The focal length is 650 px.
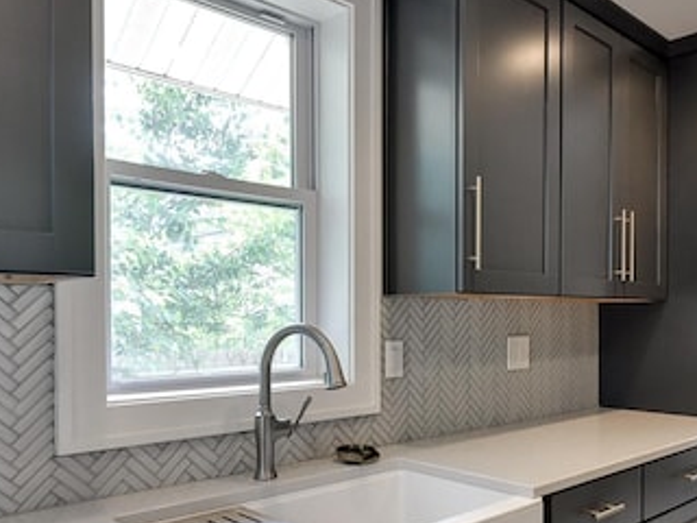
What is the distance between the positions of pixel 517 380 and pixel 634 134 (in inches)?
39.5

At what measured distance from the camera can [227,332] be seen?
1.81 m

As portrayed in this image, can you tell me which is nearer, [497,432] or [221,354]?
[221,354]

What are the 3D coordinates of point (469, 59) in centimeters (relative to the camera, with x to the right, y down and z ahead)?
(34, -54, 179)

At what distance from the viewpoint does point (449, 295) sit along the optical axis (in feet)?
6.32

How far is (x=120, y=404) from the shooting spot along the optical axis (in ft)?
4.97

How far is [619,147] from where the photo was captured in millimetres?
2231

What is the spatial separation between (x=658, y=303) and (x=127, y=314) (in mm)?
1923

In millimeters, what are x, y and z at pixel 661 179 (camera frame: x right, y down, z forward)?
(1220, -324, 2419)

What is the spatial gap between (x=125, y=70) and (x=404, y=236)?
0.79 meters

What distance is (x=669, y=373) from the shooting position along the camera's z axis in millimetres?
2395

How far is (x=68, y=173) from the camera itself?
118 cm

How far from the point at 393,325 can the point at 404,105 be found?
65cm

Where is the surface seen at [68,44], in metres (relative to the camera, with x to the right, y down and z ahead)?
(-0.43, -0.34, 1.20)

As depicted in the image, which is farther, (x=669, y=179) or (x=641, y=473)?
(x=669, y=179)

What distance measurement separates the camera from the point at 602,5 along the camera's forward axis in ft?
7.11

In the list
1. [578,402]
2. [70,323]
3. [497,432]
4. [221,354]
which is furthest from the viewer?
[578,402]

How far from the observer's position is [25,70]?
3.80ft

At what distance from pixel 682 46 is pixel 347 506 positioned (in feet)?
6.85

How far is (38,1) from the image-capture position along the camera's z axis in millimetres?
1180

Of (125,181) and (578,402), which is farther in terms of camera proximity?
(578,402)

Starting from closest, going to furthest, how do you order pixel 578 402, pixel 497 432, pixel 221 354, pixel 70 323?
pixel 70 323 → pixel 221 354 → pixel 497 432 → pixel 578 402

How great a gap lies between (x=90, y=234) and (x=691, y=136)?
215cm
